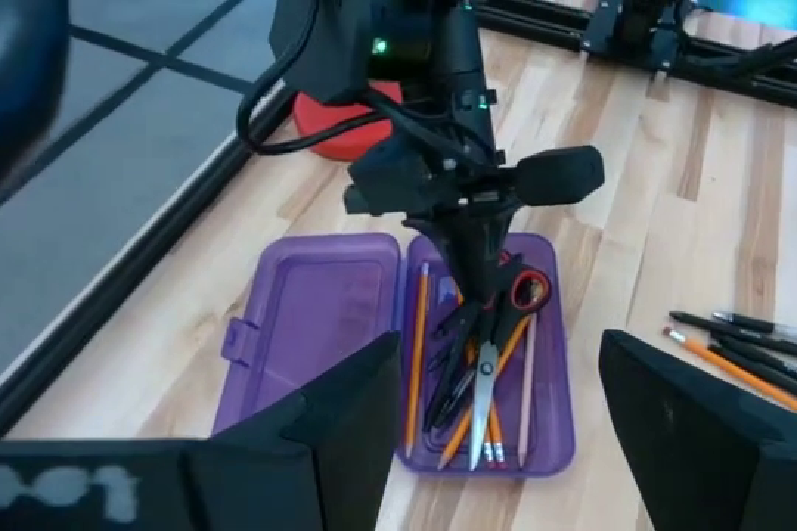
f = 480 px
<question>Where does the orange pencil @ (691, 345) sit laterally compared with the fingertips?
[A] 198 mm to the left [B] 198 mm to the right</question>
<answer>B</answer>
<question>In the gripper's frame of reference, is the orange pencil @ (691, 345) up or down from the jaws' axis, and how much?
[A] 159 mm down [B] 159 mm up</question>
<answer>A</answer>
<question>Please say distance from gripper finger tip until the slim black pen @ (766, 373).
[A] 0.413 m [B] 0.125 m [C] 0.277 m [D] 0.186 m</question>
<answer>A</answer>
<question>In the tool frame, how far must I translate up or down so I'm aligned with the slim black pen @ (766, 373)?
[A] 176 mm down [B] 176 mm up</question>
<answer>A</answer>
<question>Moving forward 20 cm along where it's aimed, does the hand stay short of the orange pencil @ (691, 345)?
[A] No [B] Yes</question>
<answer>B</answer>
